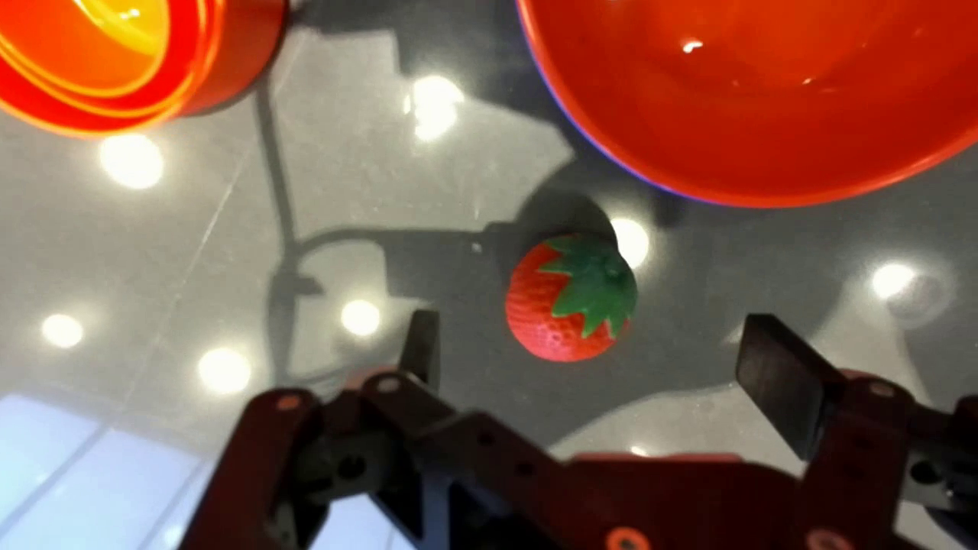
How far should the jaws open to grab the small red strawberry? No need to be exact.
approx. 0.04m
Please report the distance between the lens and the small red strawberry. No need to be exact.
approx. 0.18m
Along the viewing direction, how far away is the glossy bowl at (772, 104)? No need to be exact.
approx. 0.18m
How far are the small red strawberry at (571, 295) and the glossy bowl at (772, 104) from each other? No need to be exact.
approx. 0.09m
